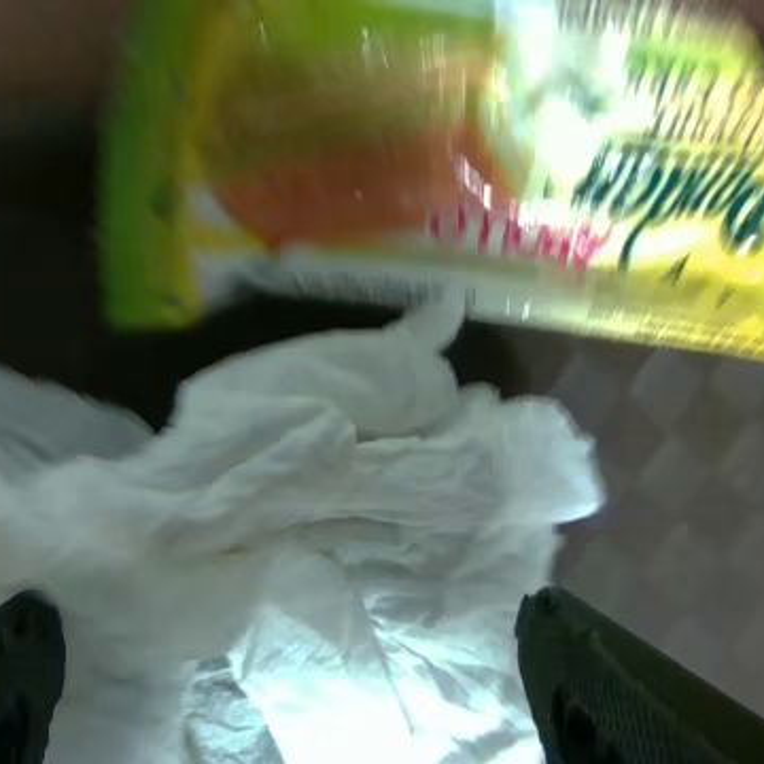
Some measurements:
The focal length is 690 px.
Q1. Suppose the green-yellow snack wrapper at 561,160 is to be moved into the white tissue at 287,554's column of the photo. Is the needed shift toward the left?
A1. yes

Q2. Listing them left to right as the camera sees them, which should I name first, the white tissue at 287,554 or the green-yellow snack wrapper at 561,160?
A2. the white tissue

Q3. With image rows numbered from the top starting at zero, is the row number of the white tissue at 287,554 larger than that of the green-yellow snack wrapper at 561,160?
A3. yes

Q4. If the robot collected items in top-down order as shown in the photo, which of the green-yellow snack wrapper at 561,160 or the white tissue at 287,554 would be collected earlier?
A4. the green-yellow snack wrapper

